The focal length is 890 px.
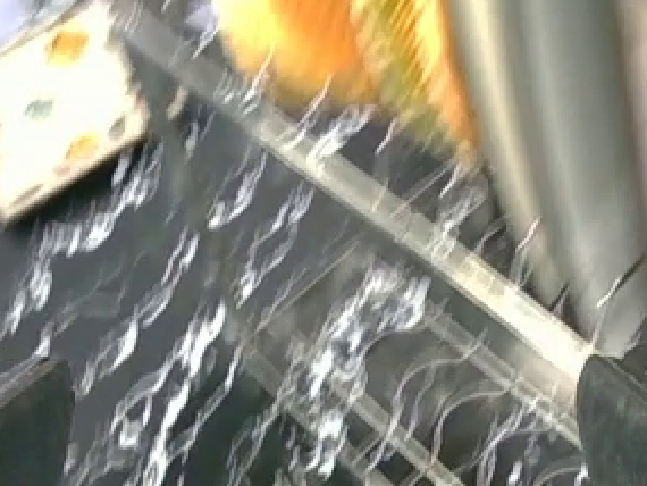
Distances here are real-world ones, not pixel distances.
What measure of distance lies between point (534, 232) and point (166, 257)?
55.2 centimetres

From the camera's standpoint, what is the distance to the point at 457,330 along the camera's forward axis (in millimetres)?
687

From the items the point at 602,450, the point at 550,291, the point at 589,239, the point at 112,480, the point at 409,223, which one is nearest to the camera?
the point at 602,450

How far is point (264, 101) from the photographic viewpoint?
1.083ft

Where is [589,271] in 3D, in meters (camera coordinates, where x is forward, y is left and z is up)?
(0.245, -0.073, -0.008)

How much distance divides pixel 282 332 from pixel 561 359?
460 mm

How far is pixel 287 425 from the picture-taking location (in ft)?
2.164

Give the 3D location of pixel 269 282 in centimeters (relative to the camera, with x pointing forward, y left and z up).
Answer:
(73.8, 4.5, -3.3)

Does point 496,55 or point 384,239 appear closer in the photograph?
point 496,55

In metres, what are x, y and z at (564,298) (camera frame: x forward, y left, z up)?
(0.259, -0.070, -0.016)

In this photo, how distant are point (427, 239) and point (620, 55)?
0.112 metres

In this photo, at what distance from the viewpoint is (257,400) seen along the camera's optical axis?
2.213 ft

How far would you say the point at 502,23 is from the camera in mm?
201

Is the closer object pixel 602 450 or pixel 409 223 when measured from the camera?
pixel 602 450

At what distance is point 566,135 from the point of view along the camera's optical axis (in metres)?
0.215

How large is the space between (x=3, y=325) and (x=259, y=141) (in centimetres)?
49.5

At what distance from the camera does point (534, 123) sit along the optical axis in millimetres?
216

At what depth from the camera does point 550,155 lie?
0.221 meters

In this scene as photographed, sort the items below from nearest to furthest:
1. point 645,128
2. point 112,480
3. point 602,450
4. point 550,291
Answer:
1. point 602,450
2. point 645,128
3. point 550,291
4. point 112,480

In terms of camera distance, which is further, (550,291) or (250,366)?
(250,366)

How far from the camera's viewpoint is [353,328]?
2.302 ft

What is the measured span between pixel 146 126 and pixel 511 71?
673 mm

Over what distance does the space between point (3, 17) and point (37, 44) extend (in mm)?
121
